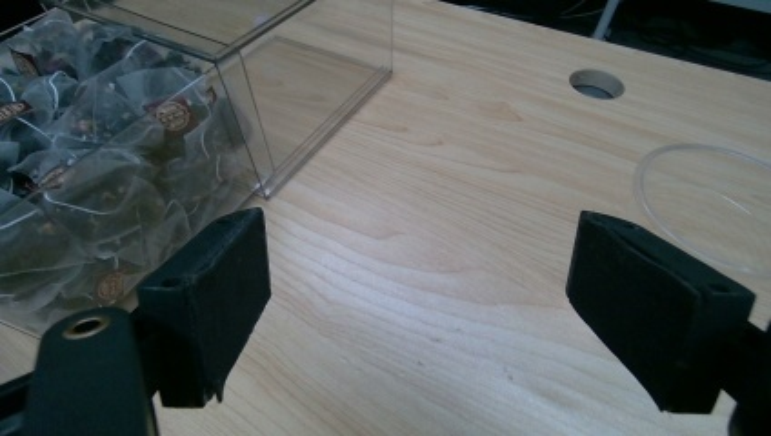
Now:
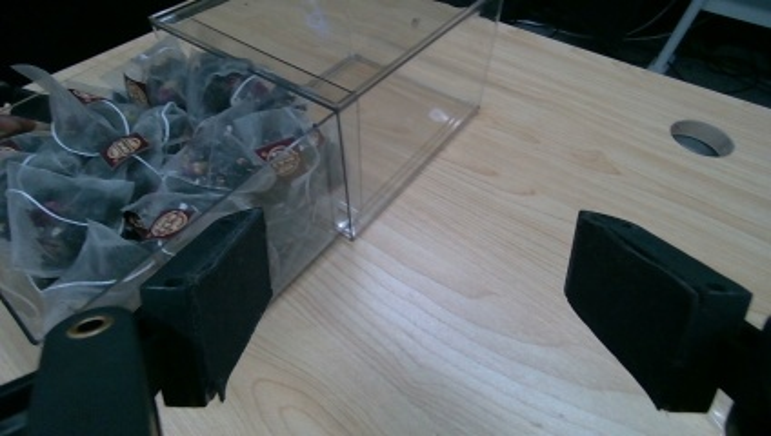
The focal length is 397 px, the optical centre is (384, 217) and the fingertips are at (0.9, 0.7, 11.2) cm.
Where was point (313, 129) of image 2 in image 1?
[209, 90]
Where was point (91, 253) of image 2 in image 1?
out of view
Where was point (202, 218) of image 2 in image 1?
[83, 167]
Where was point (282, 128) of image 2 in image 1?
[170, 85]
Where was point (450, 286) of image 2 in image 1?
[359, 230]
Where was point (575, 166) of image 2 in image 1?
[480, 116]
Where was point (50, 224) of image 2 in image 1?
out of view
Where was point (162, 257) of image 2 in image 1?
[50, 206]
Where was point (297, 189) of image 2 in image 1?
[192, 144]
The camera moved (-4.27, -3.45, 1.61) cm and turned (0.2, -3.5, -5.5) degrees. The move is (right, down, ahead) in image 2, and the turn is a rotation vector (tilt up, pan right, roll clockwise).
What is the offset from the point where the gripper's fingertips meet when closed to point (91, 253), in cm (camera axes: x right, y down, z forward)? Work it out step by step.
In image 1: out of view, so can't triangulate
Estimated depth: about 16.3 cm
Right of the camera: about -12.2 cm
Down from the camera: about 1.5 cm
From the fingertips = (right, down, depth) - fingertips = (-12.2, 1.5, 16.3) - (0.9, 0.7, 11.2) = (-13.1, 0.8, 5.1) cm
Is that point where the fingertips would close? no
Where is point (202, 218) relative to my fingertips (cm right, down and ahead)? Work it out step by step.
In image 1: (83, 167)
Lens distortion: small
With the camera's turn undone = (83, 167) rotated by (-0.2, 3.5, 5.5) degrees = (125, 144)
Parallax in x = 125 - 202 = -77 px
Pixels from centre = 125 - 384 = -259 px
Depth = (focal length * move right - pixels from centre * move ahead) / parallax = (397 * (-4.27) - (-259) * 1.61) / (-77) = (-1695.19 - (-416.99)) / (-77) = -1278.2 / (-77) = 16.6 cm
Right of the camera = (x - centre x) * depth / focal length = (202 - 384) * 16.6 / 397 = -7.6 cm
Down from the camera = (y - centre y) * depth / focal length = (218 - 217) * 16.6 / 397 = 0.0 cm
From the fingertips = (right, down, depth) - fingertips = (-7.6, 0.0, 16.6) - (0.9, 0.7, 11.2) = (-8.5, -0.7, 5.4) cm
Is that point where the fingertips would close? no
